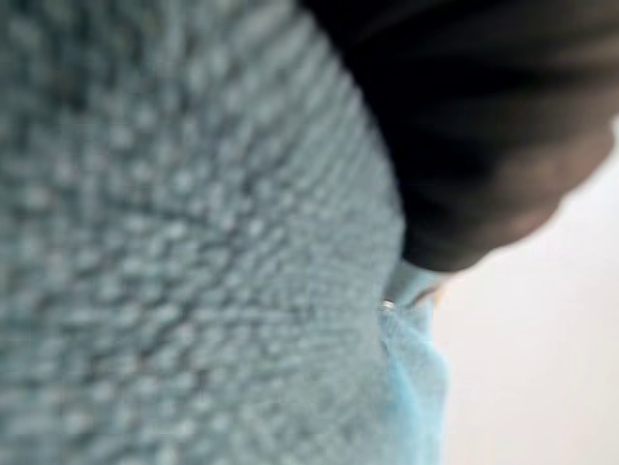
### Depth to the spot at pixel x=486, y=57, please.
a) 0.02 meters
b) 0.04 meters
c) 0.03 meters
b

### What depth does the camera see the spot at pixel x=49, y=265 at?
a) 0.33 meters
b) 0.05 meters
c) 0.09 meters
d) 0.17 meters
b

### Which of these two is further from the camera: the spot at pixel x=304, y=415, the spot at pixel x=602, y=68?
a) the spot at pixel x=304, y=415
b) the spot at pixel x=602, y=68
a

### Give me the depth of the spot at pixel x=327, y=244.
a) 0.12 meters
b) 0.06 meters
c) 0.23 meters
d) 0.44 meters
b

### Estimate depth: the spot at pixel x=529, y=197.
a) 0.05 meters
b) 0.11 meters
a

### Camera-to-spot at pixel x=354, y=127 range?
a) 0.04 meters
b) 0.03 meters
c) 0.08 meters
d) 0.06 meters
d

### What distance separates the spot at pixel x=529, y=197 from the spot at pixel x=354, y=127?
a) 0.03 meters
b) 0.06 meters
a

